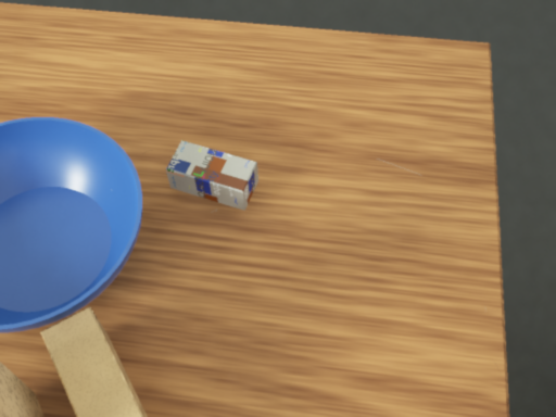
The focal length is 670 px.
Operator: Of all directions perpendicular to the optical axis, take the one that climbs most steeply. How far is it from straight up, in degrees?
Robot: 58
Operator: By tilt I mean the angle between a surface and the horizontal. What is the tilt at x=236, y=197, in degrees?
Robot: 90
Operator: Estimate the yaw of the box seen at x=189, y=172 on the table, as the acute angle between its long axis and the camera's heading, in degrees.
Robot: 69
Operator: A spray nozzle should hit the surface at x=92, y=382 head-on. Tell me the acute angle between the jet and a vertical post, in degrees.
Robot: 0
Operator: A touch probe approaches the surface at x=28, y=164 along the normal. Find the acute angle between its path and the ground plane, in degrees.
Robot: 39
